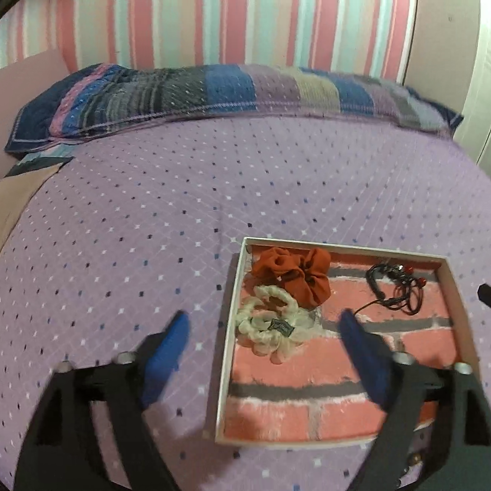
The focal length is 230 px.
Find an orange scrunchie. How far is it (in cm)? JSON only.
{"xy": [303, 277], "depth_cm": 25.3}
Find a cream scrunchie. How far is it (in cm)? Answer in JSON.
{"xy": [304, 321], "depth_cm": 25.0}
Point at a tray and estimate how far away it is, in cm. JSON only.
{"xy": [309, 401], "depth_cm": 20.1}
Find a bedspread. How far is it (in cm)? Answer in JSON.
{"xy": [101, 99], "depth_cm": 61.0}
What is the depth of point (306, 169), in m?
0.479
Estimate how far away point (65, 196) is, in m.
0.400
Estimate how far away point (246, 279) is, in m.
0.295
